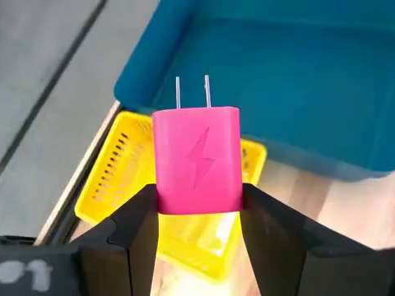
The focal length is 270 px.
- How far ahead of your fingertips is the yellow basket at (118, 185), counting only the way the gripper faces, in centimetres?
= 16.0
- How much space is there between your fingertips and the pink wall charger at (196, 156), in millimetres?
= 21
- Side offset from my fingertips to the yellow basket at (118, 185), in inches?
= 2.9 to the left
